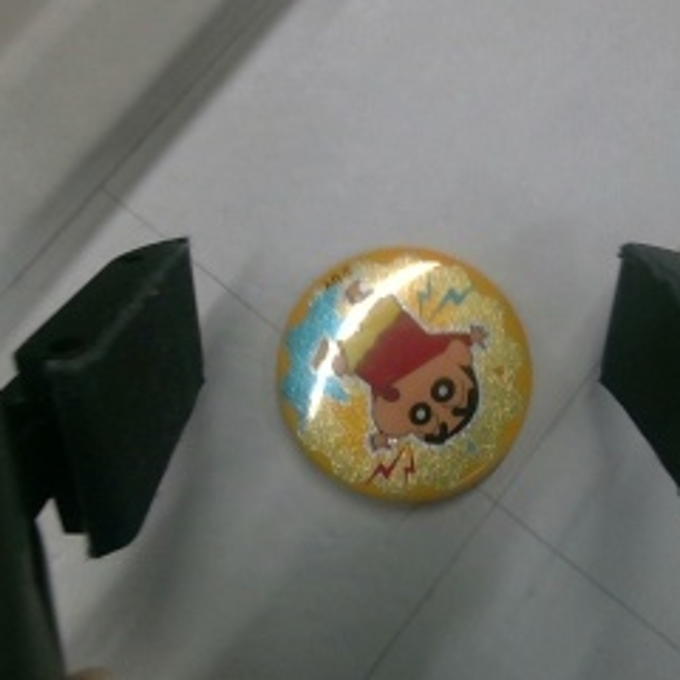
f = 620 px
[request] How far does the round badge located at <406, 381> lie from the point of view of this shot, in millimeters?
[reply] Maybe 104 millimeters.
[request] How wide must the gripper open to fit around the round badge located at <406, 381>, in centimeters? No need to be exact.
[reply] Just about 4 centimeters.
